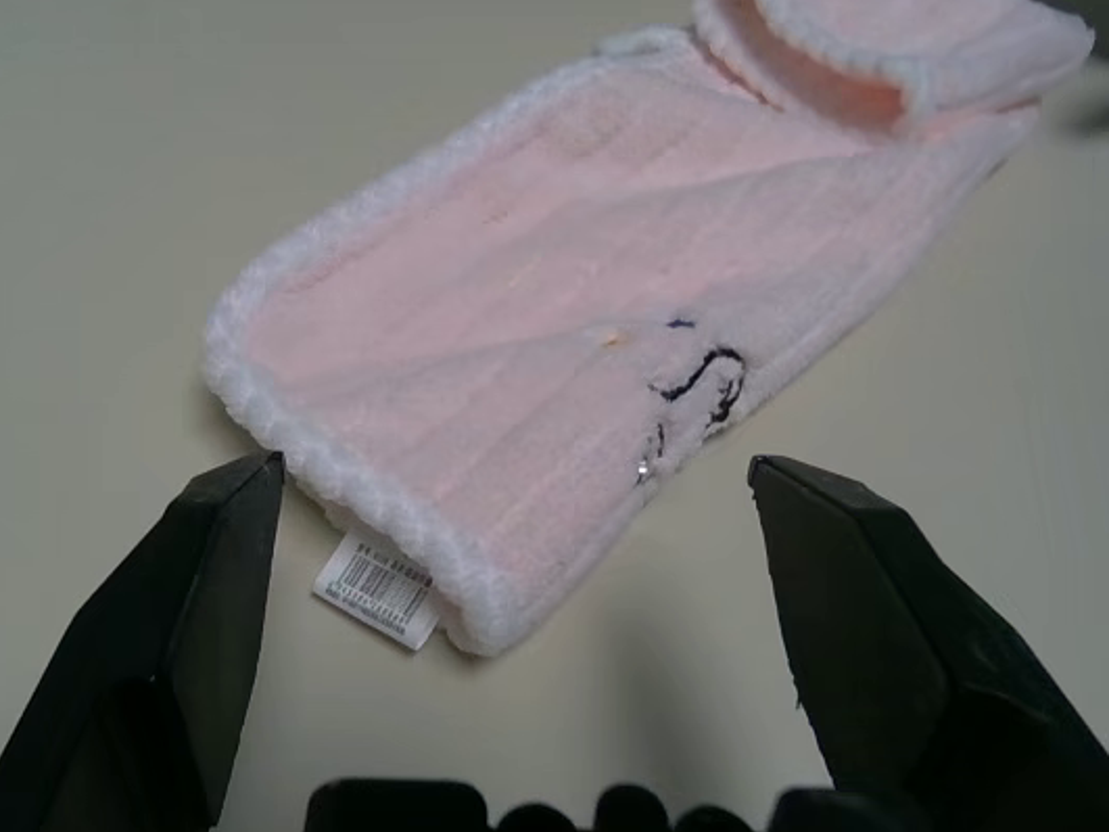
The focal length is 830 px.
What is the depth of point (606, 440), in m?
0.167
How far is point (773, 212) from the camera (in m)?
0.214
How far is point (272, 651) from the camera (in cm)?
15.1
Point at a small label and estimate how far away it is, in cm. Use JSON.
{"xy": [383, 590], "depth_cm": 15.7}
